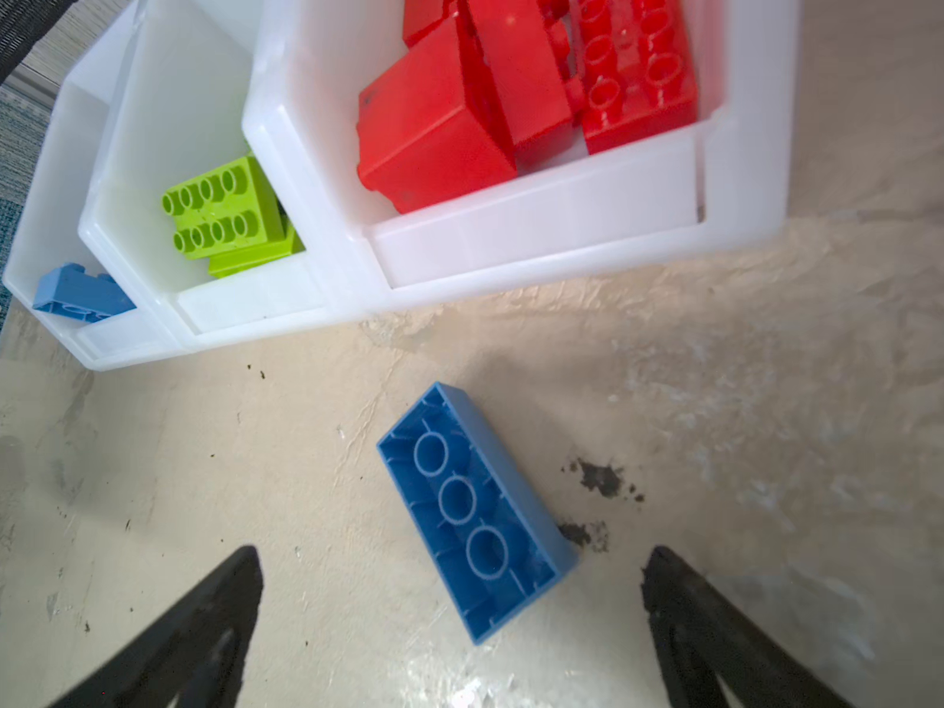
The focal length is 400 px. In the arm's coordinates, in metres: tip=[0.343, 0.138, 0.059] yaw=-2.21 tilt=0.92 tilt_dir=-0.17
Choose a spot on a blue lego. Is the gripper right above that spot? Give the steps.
Blue lego: at (501, 551)
Spot straight below the gripper: (486, 564)
Error right in the image ≈ 0.002 m
Error up in the image ≈ 0.002 m
Image right, in the arm's axes = (cos(yaw), sin(yaw)) = (cos(-2.21), sin(-2.21)) = (-0.597, -0.803)
Image up, in the arm's axes = (-sin(yaw), cos(yaw)) = (0.803, -0.597)
Move = error right × image right + error up × image up = 0.002 × (-0.597, -0.803) + 0.002 × (0.803, -0.597) = (0.000, -0.003) m
Goal = tip + move = (0.343, 0.138) + (0.000, -0.003) = (0.343, 0.135) m
Length of the move = √(0.000² + (-0.003)²) = 0.003 m
Lined up (within 0.02 m)? 0.003 < 0.02, so yes
